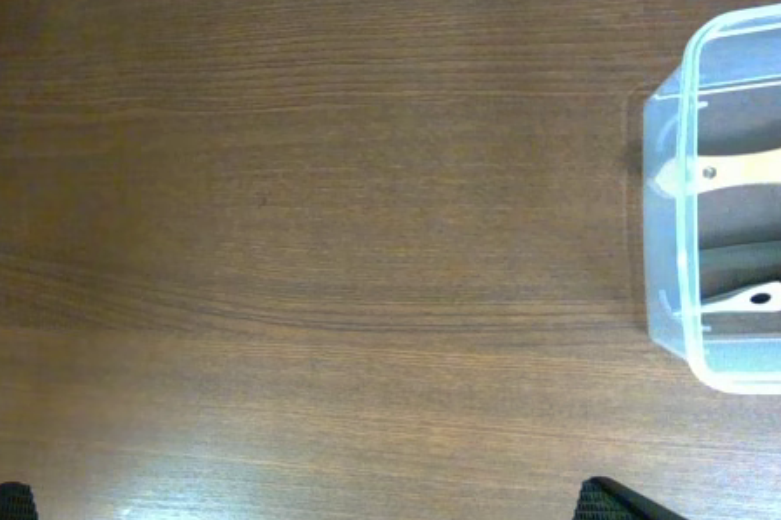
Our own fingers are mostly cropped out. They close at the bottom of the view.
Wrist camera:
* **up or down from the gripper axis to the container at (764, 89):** Up.
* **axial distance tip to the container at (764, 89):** 30.4 cm.
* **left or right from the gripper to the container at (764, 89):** Right.
